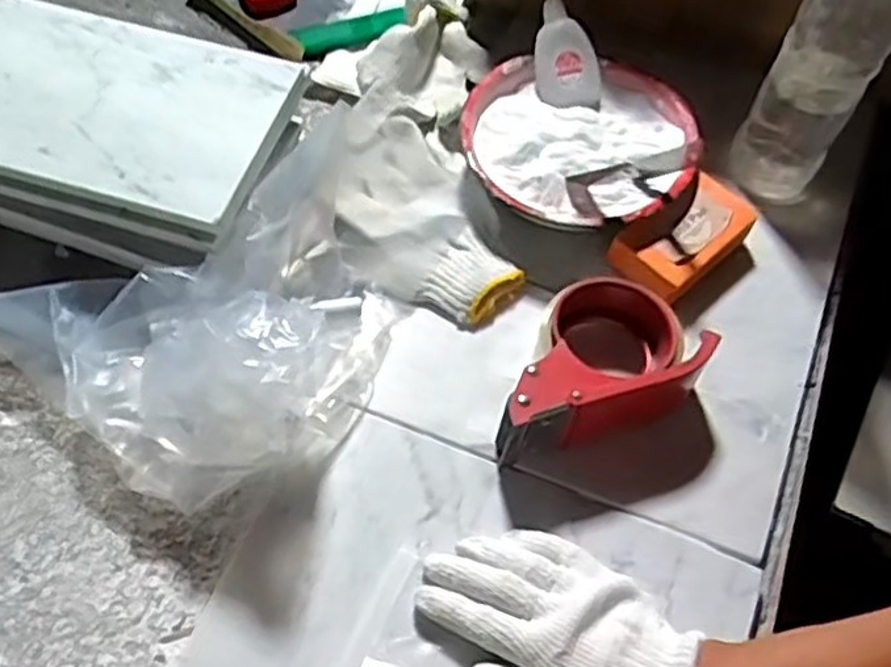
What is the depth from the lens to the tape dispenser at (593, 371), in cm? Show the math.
Edge pixels: (621, 279), (501, 467)
Real size across the view ≈ 14.4 cm
Size in pixels = √((621 - 501)² + (467 - 279)²) = 223 px
Focal length ≈ 830 px
Distance = focal length × real size / size in pixels = 830 × 14.4 / 223 = 53.6 cm
